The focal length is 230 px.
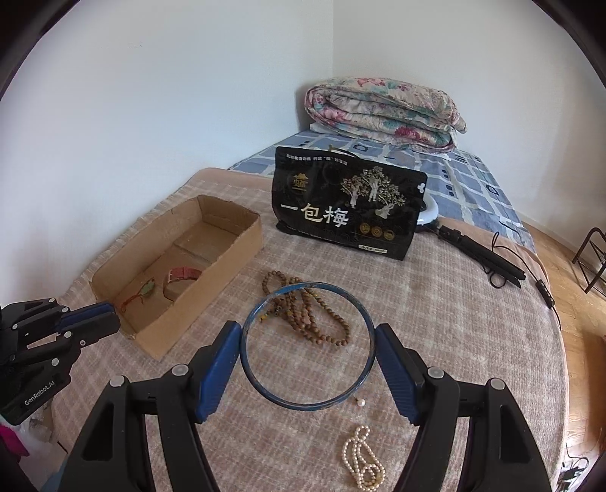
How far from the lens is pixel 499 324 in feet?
0.864

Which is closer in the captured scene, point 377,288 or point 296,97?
point 377,288

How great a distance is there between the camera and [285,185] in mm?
363

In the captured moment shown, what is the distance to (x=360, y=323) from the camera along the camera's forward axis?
0.284 meters

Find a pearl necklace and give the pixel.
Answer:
[362, 464]

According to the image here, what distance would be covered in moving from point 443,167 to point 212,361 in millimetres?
1021

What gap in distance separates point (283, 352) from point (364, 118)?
1031 millimetres

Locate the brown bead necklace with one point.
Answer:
(303,307)

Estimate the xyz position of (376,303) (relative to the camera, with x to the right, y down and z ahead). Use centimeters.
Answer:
(9.7, 5.5, 30.4)

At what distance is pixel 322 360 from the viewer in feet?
0.816

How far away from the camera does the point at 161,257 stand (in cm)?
36.0

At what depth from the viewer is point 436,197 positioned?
569 mm

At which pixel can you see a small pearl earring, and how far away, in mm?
[361, 403], 208 mm

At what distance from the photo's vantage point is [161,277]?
327 millimetres

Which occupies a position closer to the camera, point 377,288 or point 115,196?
point 377,288

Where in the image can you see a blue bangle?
(246,363)

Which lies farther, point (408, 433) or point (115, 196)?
point (115, 196)

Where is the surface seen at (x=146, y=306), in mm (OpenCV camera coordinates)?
(-238, 64, 285)

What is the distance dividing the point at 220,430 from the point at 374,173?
37.5 cm

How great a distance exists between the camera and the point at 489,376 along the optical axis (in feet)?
0.684

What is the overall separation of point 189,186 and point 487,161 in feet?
5.405
